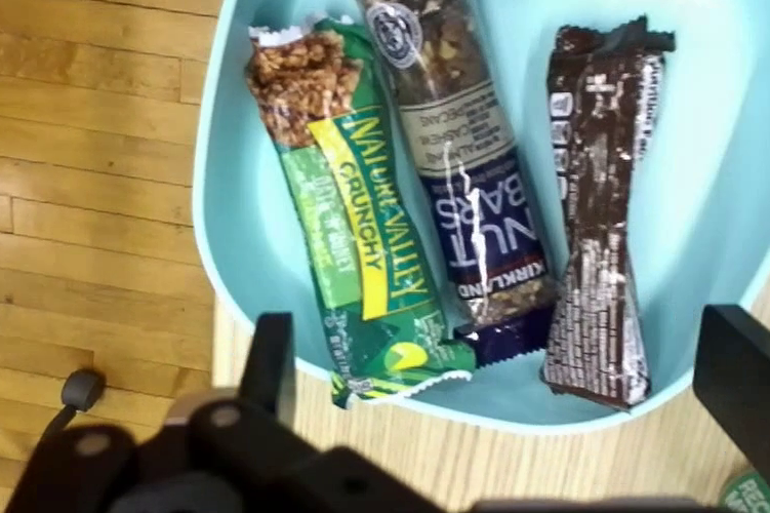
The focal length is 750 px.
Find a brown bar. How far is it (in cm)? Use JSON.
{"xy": [601, 201], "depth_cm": 22.9}
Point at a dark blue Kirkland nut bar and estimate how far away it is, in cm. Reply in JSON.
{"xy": [455, 113], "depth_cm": 24.1}
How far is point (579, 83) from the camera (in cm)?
23.1
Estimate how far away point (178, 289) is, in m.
1.207
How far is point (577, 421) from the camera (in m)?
0.267
